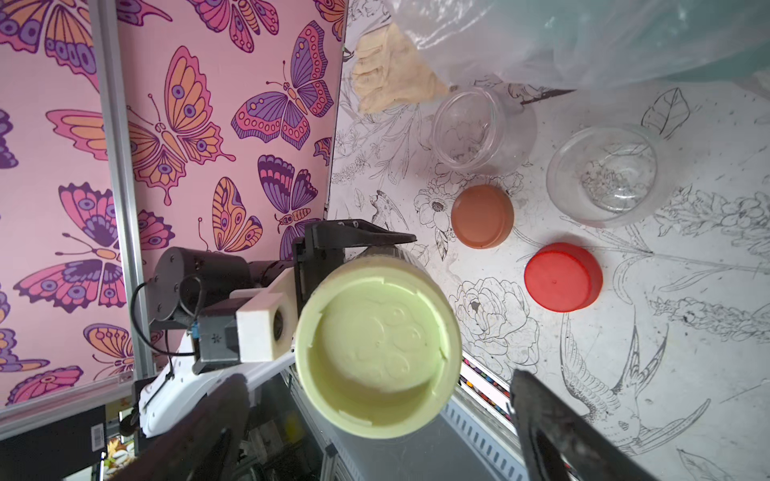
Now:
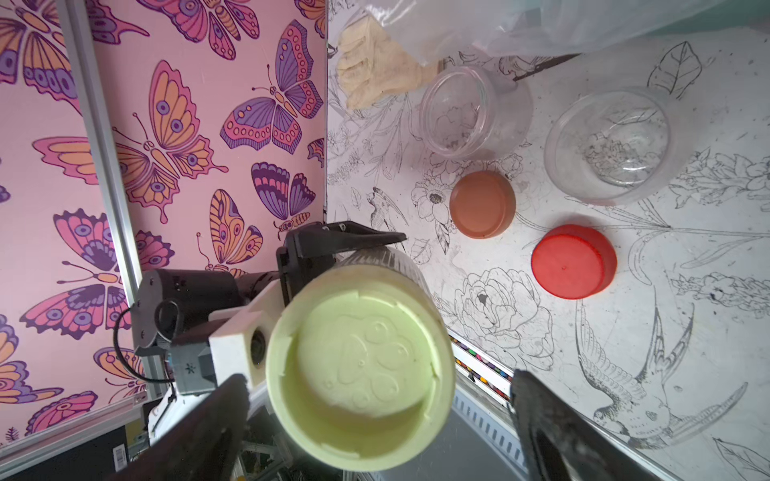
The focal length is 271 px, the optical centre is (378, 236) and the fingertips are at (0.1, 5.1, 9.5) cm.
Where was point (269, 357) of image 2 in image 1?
[299, 329]
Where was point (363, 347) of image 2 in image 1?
[381, 329]
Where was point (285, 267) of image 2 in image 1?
[300, 256]
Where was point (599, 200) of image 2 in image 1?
[591, 221]
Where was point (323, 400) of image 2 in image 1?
[341, 374]
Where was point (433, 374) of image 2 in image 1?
[442, 356]
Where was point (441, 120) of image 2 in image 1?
[449, 133]
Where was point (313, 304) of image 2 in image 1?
[342, 286]
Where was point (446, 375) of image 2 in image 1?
[454, 358]
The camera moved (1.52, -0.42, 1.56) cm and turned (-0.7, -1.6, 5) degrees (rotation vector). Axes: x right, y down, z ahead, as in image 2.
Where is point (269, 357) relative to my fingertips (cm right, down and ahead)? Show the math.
In image 1: (299, 329)
Lens distortion: small
Corrected for the turn = (299, 329) rotated by (0.7, 1.6, -5) degrees = (316, 331)
Parallax in x = 316 − 269 = 47 px
Pixels from centre = 316 − 378 = -62 px
Depth = (focal length × move right − pixels from centre × move ahead) ÷ parallax = (271 × 1.52 − (-62) × 1.56) ÷ 47 = (411.92 − (-96.72)) ÷ 47 = 508.64 ÷ 47 = 10.8 cm
Right of the camera ≈ -4.3 cm
Down from the camera ≈ 4.5 cm
From the fingertips = (right, down, depth) − fingertips = (-4.3, 4.5, 10.8) − (0.1, 5.1, 9.5) = (-4.4, -0.6, 1.3) cm
Would closing now pinch that exact spot? maybe
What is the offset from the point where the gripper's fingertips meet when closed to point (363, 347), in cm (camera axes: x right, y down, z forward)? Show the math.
In image 1: (381, 329)
Lens distortion: small
Corrected for the turn = (381, 329) rotated by (0.7, 1.6, -5) degrees = (396, 324)
Parallax in x = 396 − 363 = 33 px
Pixels from centre = 396 − 378 = 18 px
Depth = (focal length × move right − pixels from centre × move ahead) ÷ parallax = (271 × 1.52 − 18 × 1.56) ÷ 33 = (411.92 − 28.08) ÷ 33 = 383.84 ÷ 33 = 11.6 cm
Right of the camera ≈ -0.6 cm
Down from the camera ≈ 4.4 cm
From the fingertips = (right, down, depth) − fingertips = (-0.6, 4.4, 11.6) − (0.1, 5.1, 9.5) = (-0.7, -0.7, 2.1) cm
Would closing now pinch that exact spot? no
